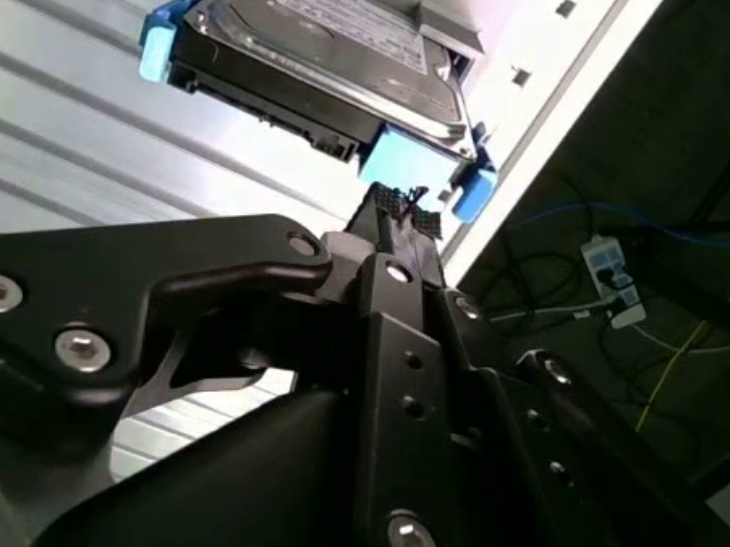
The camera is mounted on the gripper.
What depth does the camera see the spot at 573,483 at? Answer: around 8.4 cm
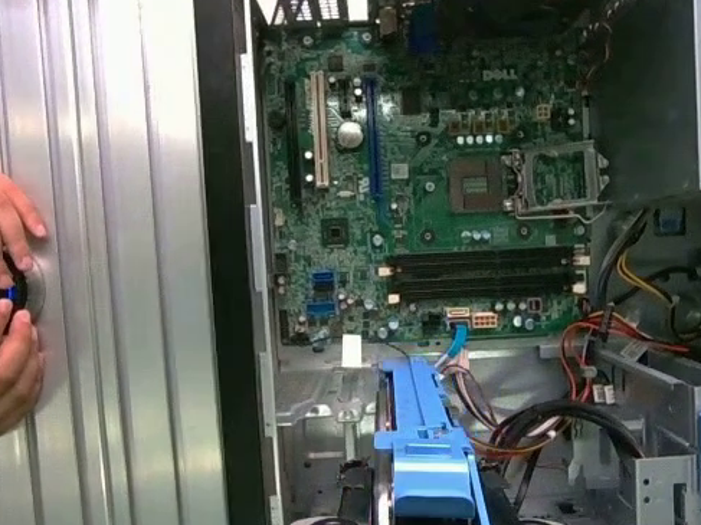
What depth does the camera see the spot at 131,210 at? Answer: around 46.5 cm
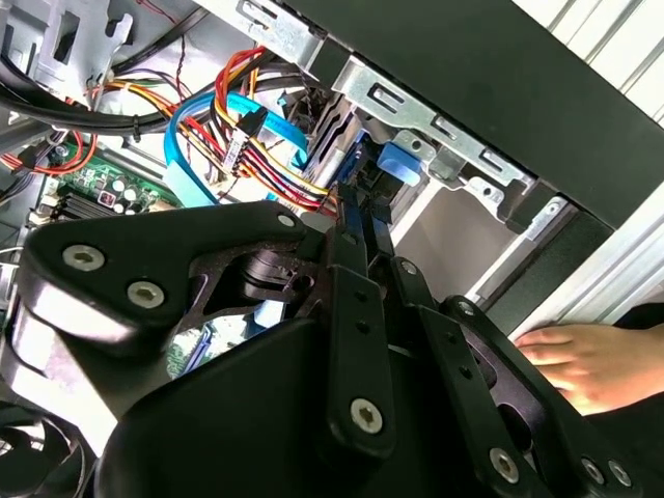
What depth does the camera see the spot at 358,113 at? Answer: around 17.1 cm
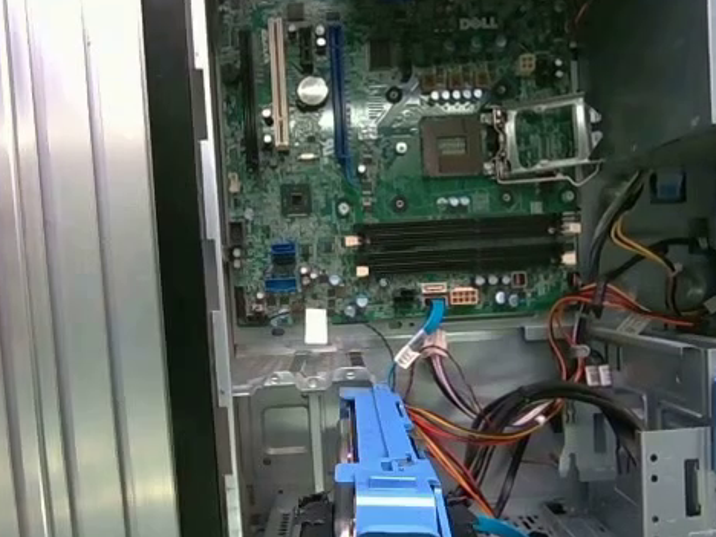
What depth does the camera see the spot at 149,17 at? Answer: around 26.5 cm
